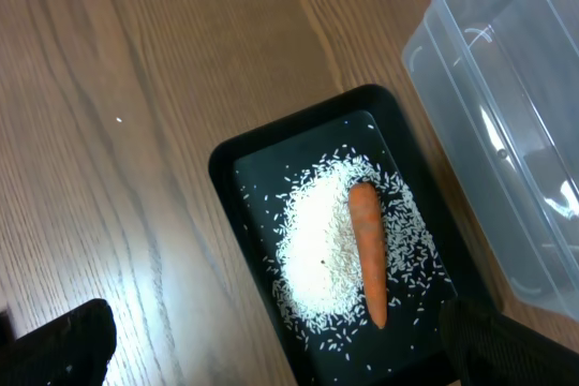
Query: With the camera at the origin and axes x forward, y left, z up, what are the coordinates of the carrot in inches?
Result: (12.8, -3.3, -0.4)
